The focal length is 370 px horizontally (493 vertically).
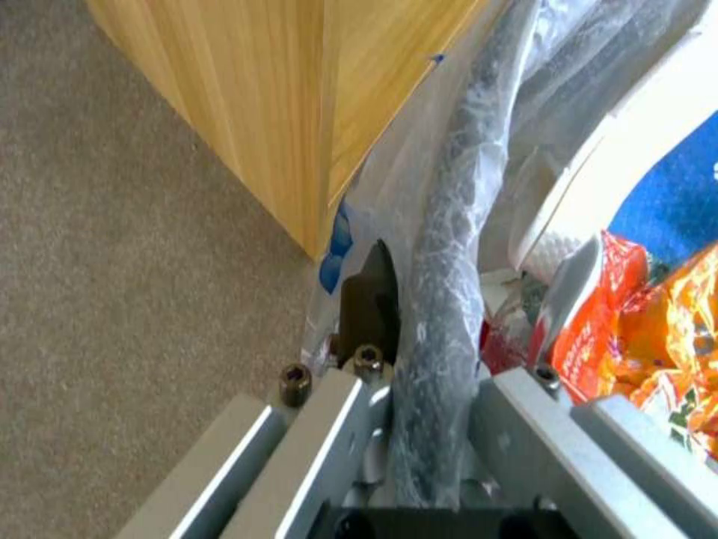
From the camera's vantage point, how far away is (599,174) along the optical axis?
133 mm

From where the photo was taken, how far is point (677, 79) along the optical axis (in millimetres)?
120

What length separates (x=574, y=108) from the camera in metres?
0.135

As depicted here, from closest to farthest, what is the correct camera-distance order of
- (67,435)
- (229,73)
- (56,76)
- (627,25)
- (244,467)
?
1. (244,467)
2. (627,25)
3. (229,73)
4. (67,435)
5. (56,76)

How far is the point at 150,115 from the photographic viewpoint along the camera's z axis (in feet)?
1.529

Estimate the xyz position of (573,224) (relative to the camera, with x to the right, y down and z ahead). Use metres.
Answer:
(0.081, -0.014, 0.137)

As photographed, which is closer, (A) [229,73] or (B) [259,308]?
(A) [229,73]

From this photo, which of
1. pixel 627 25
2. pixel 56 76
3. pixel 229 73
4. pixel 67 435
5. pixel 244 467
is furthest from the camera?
pixel 56 76

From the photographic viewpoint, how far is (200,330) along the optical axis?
41.0 centimetres

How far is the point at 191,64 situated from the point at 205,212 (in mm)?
141

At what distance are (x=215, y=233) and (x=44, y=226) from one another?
189mm

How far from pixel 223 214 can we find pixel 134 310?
0.127 metres

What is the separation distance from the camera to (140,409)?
38.1 centimetres

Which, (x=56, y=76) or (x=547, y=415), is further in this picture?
(x=56, y=76)

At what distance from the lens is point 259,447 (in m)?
0.081

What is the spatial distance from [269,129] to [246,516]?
0.936ft

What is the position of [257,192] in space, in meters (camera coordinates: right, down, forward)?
(-0.124, -0.074, 0.445)

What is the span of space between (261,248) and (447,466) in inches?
15.14

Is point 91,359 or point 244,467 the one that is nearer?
point 244,467

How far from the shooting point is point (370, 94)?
0.409 metres

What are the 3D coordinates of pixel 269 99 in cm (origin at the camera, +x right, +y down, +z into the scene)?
(-6.9, -10.1, 28.1)

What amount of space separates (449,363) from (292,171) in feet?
0.886

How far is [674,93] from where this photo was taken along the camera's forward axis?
0.122 m
